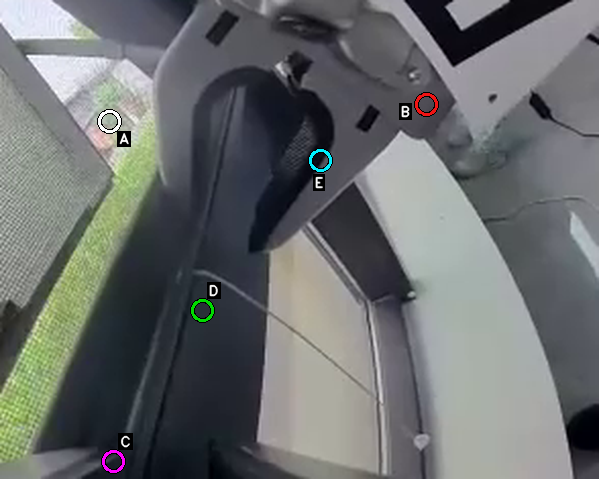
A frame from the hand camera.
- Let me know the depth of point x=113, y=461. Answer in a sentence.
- I'd estimate 6.1cm.
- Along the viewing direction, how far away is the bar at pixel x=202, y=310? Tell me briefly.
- Close to 12.8cm.
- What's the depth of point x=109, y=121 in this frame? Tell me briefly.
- 48.5cm from the camera.
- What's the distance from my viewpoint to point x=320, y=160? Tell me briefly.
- 15.0cm.
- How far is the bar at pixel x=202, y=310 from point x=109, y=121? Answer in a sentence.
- My estimate is 53.0cm.
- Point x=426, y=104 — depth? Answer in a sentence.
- It's about 13.6cm away.
